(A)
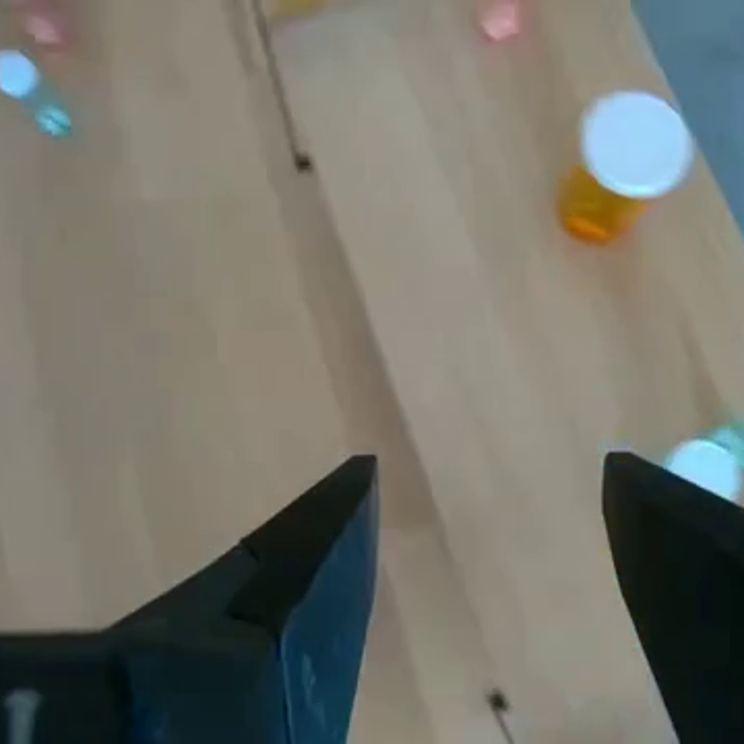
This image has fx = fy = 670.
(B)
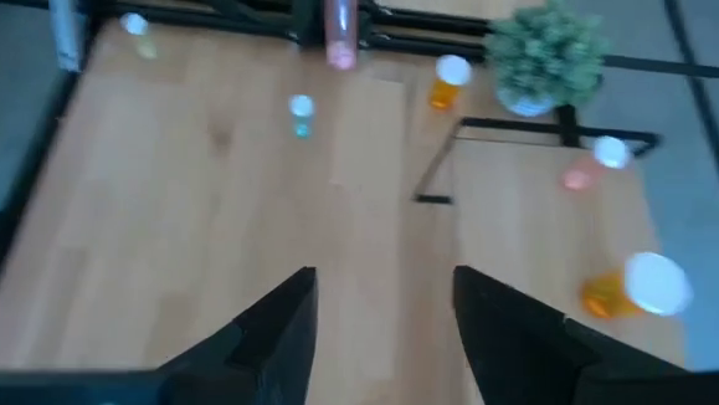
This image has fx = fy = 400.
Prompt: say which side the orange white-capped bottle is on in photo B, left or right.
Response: Right

